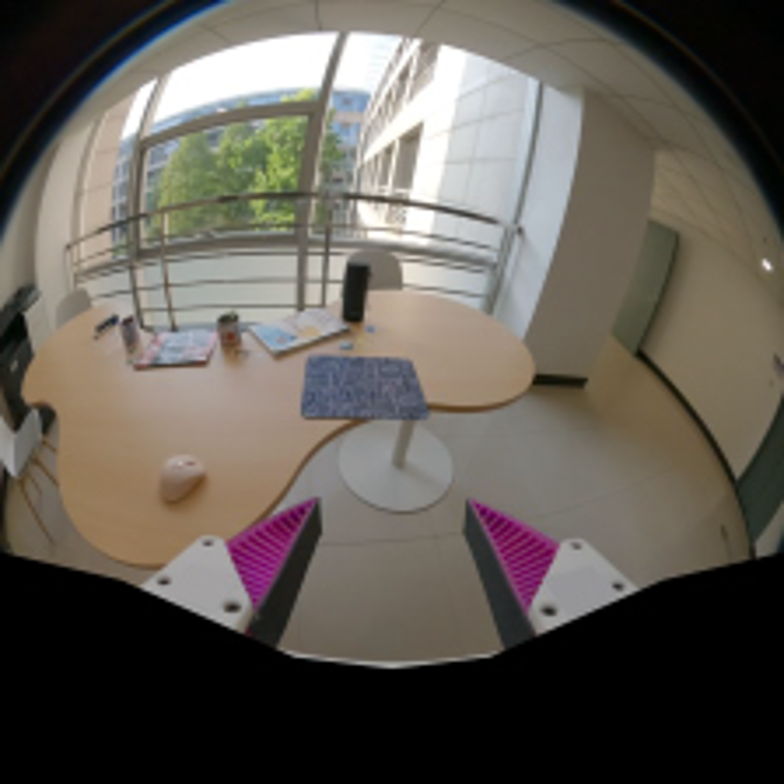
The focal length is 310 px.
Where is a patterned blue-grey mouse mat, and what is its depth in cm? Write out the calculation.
Pixel: (362, 383)
Edges: (306, 386), (421, 386)
Size in the image = 421 - 306 = 115 px
Physical size ≈ 30.0 cm
Depth = focal length * physical size / size in the image = 310 * 30.0 / 115 = 80.9 cm
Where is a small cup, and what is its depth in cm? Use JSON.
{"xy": [229, 334], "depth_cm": 80.5}
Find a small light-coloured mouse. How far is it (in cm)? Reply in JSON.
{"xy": [183, 477], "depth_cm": 44.6}
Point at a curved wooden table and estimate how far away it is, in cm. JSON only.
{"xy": [246, 414], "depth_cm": 64.0}
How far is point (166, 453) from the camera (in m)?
0.51
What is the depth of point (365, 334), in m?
1.00
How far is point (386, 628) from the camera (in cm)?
88.3
